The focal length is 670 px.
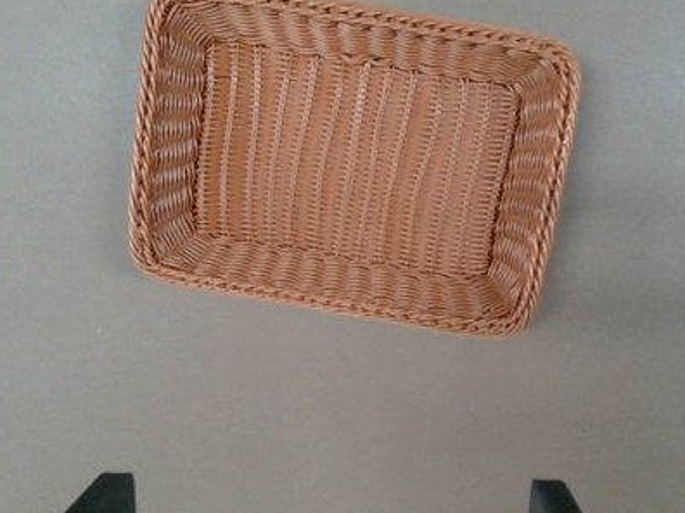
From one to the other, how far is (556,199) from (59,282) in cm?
45.9

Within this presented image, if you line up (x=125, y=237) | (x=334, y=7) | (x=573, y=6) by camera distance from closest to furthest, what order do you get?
(x=334, y=7), (x=573, y=6), (x=125, y=237)

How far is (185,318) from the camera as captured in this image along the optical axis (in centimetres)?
64.2

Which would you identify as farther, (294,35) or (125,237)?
(125,237)

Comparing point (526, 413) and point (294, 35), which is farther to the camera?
point (526, 413)

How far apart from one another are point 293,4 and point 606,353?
414 millimetres

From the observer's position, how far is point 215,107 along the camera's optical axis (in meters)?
0.597

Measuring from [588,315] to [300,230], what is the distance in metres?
0.277

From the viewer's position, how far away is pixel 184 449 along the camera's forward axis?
668mm

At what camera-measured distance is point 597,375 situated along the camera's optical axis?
2.028 ft

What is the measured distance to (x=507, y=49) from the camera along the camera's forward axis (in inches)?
20.54

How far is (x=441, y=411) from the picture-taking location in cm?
63.8

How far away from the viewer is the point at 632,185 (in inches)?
22.96

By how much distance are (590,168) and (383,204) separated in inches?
7.35

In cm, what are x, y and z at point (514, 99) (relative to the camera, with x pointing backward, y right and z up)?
(-57.4, 14.9, 13.6)

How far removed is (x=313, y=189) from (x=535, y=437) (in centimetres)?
31.8

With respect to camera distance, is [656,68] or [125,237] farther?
[125,237]

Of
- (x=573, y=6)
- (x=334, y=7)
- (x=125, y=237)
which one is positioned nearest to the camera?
(x=334, y=7)

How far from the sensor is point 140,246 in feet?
1.866

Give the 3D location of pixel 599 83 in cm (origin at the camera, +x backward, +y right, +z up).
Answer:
(-56.9, 22.2, 15.0)

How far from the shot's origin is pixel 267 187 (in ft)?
1.994

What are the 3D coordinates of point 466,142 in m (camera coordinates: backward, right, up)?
(-0.584, 0.109, 0.100)

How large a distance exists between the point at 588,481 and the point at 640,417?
0.266 ft
